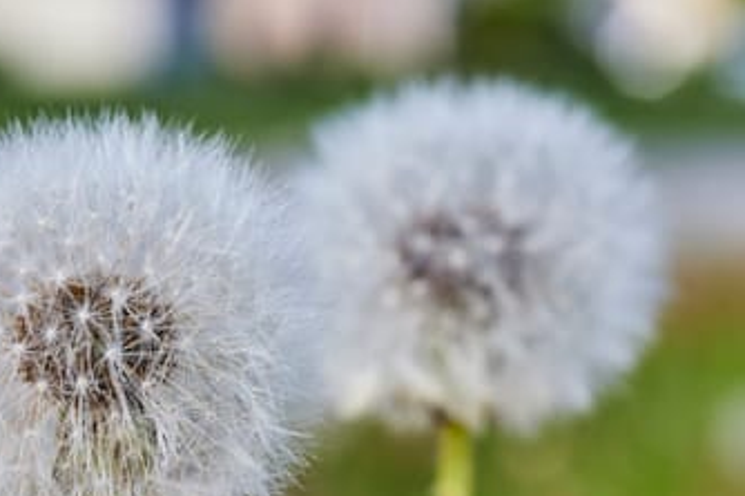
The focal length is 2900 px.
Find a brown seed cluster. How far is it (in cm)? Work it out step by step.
Pixel: (94, 340)
Endpoints: (14, 340), (172, 342)
Apparent size = √((172 − 14)² + (342 − 340)²) = 158 px
Real size ≈ 1.5 cm
Depth = focal length × real size / apparent size = 2900 × 1.5 / 158 = 27.5 cm
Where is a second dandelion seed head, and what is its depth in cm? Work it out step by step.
Pixel: (480, 255)
Endpoints: (320, 126), (627, 367)
Apparent size = √((627 − 320)² + (367 − 126)²) = 390 px
Real size ≈ 4.8 cm
Depth = focal length × real size / apparent size = 2900 × 4.8 / 390 = 35.7 cm
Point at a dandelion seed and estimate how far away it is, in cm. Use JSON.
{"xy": [88, 349], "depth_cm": 26.6}
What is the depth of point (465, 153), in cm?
35.3
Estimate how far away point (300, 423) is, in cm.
27.0
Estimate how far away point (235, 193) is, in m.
0.270
